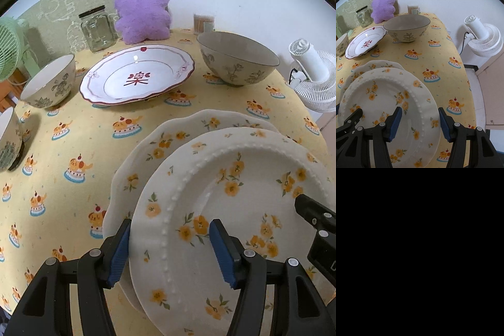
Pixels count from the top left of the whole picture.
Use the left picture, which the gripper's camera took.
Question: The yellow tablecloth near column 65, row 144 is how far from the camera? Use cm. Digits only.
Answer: 19.2

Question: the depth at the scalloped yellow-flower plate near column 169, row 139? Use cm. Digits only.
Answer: 14.7

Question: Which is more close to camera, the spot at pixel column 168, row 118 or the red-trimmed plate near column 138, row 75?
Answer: spot at pixel column 168, row 118

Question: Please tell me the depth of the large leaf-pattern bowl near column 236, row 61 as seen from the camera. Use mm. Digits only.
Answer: 147

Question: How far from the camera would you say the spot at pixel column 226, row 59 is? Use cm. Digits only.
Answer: 15.0

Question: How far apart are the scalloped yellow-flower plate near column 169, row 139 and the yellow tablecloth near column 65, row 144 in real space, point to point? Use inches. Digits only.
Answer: 6.1

